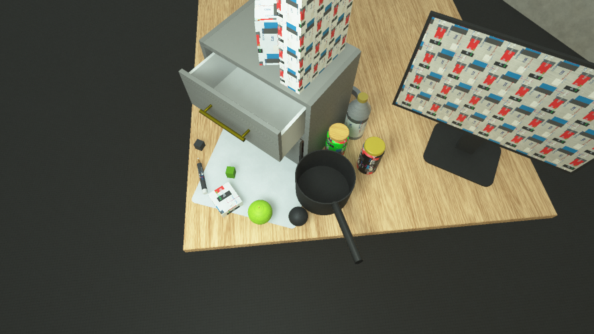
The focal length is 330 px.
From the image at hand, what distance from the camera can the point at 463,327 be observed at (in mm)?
1612

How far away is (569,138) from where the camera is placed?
2.760ft

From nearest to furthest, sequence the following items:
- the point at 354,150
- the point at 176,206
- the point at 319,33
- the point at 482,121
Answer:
the point at 319,33 → the point at 482,121 → the point at 354,150 → the point at 176,206

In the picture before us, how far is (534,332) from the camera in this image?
5.264ft

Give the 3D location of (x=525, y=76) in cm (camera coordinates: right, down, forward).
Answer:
(52.5, -20.8, 76.5)

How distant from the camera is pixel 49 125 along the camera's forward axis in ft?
7.00

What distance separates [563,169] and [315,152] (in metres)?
0.69

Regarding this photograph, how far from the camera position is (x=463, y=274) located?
1.73 metres

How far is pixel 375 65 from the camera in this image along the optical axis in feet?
4.11

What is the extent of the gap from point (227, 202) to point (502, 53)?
780mm

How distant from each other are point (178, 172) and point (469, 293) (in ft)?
5.62

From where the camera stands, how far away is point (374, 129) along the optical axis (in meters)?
1.12

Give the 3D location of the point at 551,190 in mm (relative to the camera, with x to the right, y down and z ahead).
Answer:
(1494, 138, 1959)

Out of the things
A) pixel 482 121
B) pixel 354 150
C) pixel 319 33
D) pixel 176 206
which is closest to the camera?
pixel 319 33

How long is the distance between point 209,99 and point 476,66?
66.0 centimetres

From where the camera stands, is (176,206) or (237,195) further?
(176,206)

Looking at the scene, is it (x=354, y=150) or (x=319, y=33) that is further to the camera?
(x=354, y=150)

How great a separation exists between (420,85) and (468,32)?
0.650ft

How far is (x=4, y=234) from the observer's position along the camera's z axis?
1798mm

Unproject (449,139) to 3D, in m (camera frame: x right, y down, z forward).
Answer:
(0.498, -0.090, 1.090)

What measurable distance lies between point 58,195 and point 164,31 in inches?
55.54

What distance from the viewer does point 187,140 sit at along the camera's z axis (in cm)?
209.2
